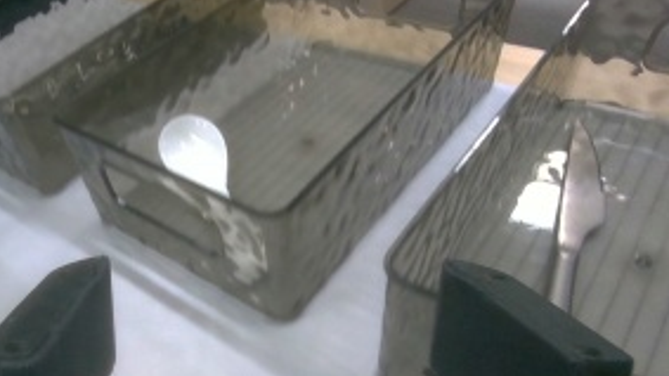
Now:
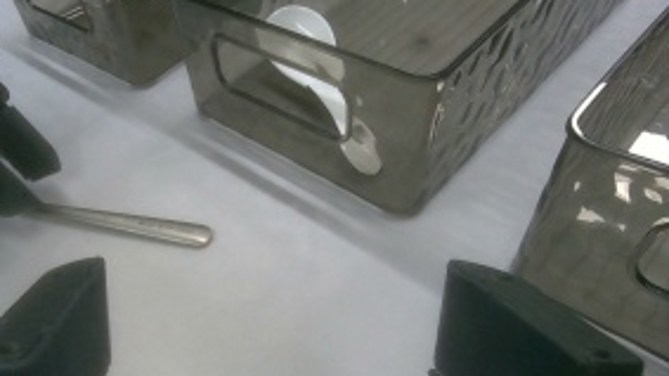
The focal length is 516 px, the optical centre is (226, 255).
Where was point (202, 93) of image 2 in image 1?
[101, 205]
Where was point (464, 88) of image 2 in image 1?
[317, 211]
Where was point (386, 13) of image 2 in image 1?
[278, 113]
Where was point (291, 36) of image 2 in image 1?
[160, 170]
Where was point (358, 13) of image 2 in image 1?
[252, 114]
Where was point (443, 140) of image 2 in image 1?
[307, 256]
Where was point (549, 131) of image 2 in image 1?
hidden
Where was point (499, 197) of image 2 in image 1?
[372, 296]
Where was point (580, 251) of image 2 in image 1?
[421, 363]
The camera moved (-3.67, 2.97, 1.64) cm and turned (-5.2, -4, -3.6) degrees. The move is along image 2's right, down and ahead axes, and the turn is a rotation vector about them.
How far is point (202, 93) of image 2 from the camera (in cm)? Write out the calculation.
Same point in image 1: (101, 205)
Lens distortion: small
With the camera's turn undone = (101, 205) rotated by (5.2, 4, 3.6) degrees = (142, 152)
Disparity in x = 142 - 202 = -60 px
Pixels from centre = 142 - 226 = -84 px
Depth = (focal length * move right - pixels from centre * move ahead) / disparity = (516 * (-3.67) - (-84) * 1.64) / (-60) = (-1893.72 - (-137.76)) / (-60) = -1755.96 / (-60) = 29.3 cm
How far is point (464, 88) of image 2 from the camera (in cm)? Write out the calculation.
Same point in image 1: (317, 211)
Lens distortion: small
With the camera's turn undone = (317, 211) rotated by (5.2, 4, 3.6) degrees = (360, 169)
Disparity in x = 360 - 464 = -104 px
Pixels from centre = 360 - 226 = 134 px
Depth = (focal length * move right - pixels from centre * move ahead) / disparity = (516 * (-3.67) - 134 * 1.64) / (-104) = (-1893.72 - 219.76) / (-104) = -2113.48 / (-104) = 20.3 cm
